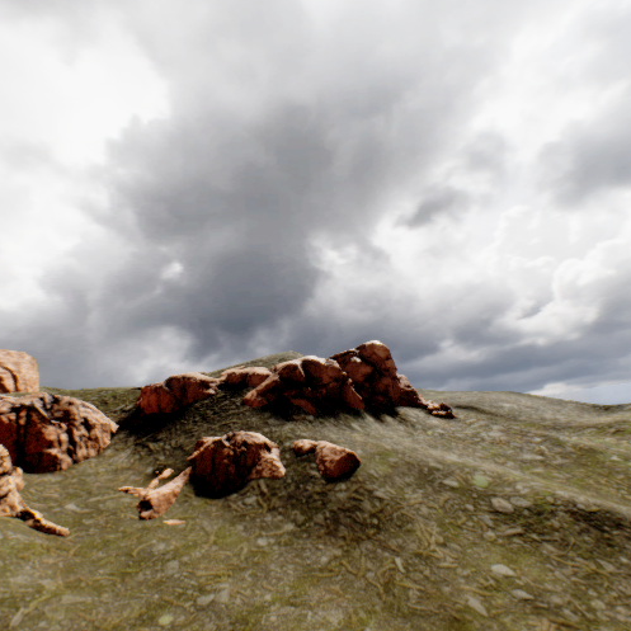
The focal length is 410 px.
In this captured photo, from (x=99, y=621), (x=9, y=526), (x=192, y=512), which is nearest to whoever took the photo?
(x=99, y=621)

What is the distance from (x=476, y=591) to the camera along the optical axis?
1970cm

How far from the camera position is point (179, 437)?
1390 inches

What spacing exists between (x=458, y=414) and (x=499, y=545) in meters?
25.6

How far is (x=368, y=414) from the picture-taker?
39820mm

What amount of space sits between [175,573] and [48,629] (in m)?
5.50

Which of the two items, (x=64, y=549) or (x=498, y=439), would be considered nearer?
(x=64, y=549)

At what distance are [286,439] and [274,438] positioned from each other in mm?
995

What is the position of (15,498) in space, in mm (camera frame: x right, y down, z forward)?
(-17045, 10463, 22750)

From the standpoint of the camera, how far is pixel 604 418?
59.9 m

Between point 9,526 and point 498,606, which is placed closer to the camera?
point 498,606

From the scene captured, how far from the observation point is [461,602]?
18870 mm

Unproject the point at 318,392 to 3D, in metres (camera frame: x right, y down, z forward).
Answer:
(0.17, 7.40, 38.30)

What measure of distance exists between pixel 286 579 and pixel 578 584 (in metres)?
14.5

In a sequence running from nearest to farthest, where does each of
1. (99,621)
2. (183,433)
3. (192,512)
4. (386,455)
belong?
1. (99,621)
2. (192,512)
3. (386,455)
4. (183,433)

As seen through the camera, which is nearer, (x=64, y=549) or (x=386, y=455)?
(x=64, y=549)

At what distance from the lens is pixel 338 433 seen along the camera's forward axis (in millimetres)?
33777

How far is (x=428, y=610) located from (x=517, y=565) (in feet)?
21.4

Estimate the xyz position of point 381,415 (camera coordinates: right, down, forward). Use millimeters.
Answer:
(6503, 10137, 40935)

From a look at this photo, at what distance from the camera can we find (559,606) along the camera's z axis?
19.4m

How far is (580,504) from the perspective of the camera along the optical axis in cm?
2665

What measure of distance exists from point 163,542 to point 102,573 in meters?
3.42

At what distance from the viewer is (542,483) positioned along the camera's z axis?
3033cm
